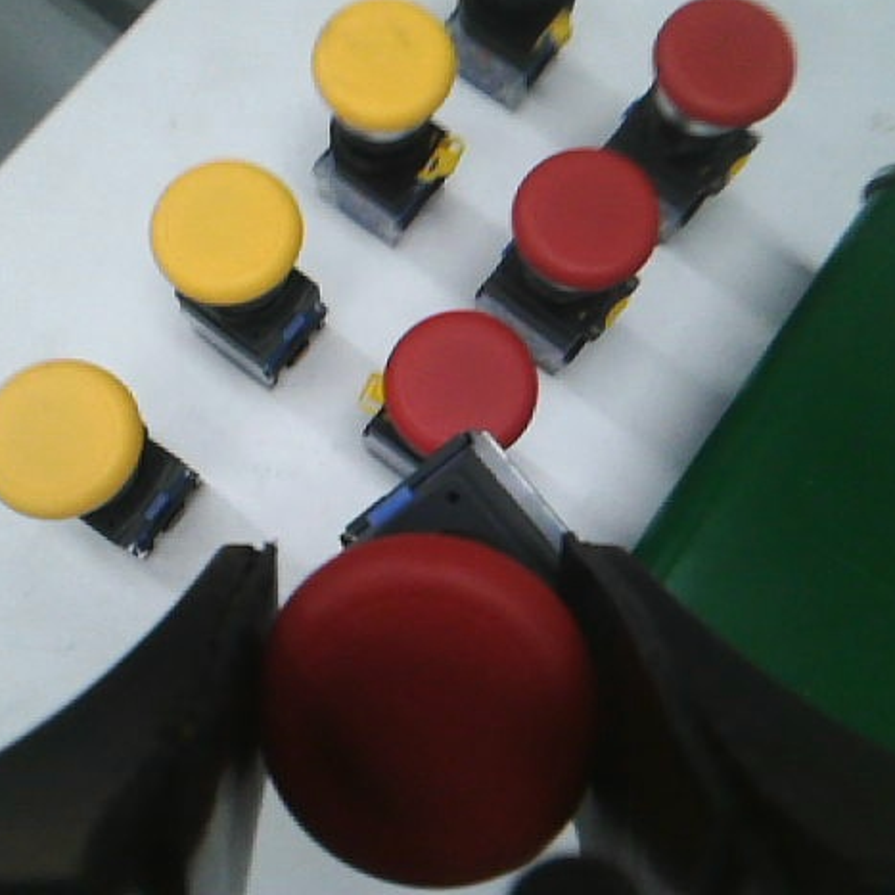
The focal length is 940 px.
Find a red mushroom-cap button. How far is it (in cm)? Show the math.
Pixel: (723, 56)
Edges: (676, 11), (774, 109)
Size in the image = sqrt((774 - 676)^2 + (109 - 11)^2) = 139 px
Real size: about 3.8 cm
Depth = focal length * real size / size in the image = 940 * 3.8 / 139 = 25.7 cm
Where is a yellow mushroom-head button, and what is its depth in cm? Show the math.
Pixel: (386, 56)
Edges: (335, 113), (433, 15)
Size in the image = sqrt((433 - 335)^2 + (113 - 15)^2) = 139 px
Real size: about 3.8 cm
Depth = focal length * real size / size in the image = 940 * 3.8 / 139 = 25.7 cm
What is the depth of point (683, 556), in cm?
22.6
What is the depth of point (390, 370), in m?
0.231
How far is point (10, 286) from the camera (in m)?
0.312
